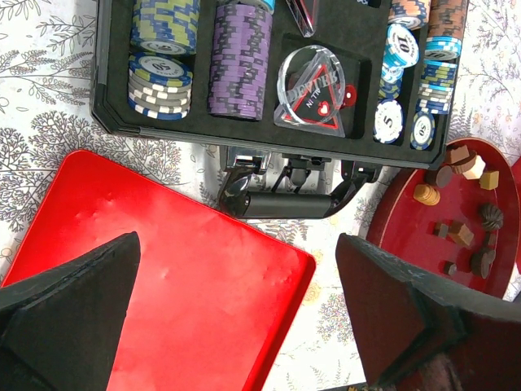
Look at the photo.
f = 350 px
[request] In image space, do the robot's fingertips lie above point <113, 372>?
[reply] Yes.
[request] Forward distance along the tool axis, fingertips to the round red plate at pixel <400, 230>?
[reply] Roughly 15.9 centimeters ahead of the tips.
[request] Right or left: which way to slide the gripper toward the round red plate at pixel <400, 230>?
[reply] Right, that's it.
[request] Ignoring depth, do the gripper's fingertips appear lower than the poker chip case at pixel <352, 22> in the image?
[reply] Yes.
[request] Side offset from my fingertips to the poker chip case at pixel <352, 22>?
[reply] Just about 8.9 centimeters to the right.
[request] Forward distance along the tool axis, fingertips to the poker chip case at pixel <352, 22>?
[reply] 20.5 centimeters more.
